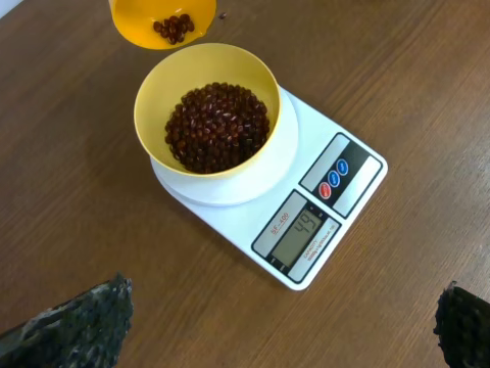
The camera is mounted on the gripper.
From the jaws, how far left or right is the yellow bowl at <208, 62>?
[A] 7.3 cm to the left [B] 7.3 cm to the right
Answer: A
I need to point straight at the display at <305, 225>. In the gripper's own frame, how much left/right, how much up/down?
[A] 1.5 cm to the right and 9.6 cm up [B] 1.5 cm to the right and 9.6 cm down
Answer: B
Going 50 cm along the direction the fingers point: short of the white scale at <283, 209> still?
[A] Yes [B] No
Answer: B
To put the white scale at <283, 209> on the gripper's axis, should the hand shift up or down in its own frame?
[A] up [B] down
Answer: B
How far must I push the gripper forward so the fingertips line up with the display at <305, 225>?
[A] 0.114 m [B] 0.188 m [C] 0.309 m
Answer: B
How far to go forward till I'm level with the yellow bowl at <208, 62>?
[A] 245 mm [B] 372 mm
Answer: A
